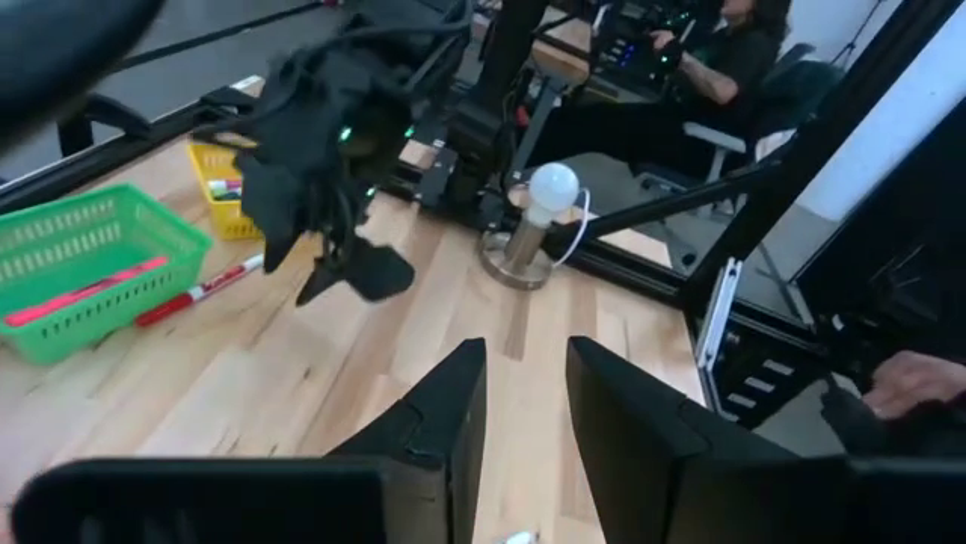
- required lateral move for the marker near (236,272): left
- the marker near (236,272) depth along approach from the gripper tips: 34.8 cm
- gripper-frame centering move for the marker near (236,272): 25.4 cm to the left / 10.2 cm down
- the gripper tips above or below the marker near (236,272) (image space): below
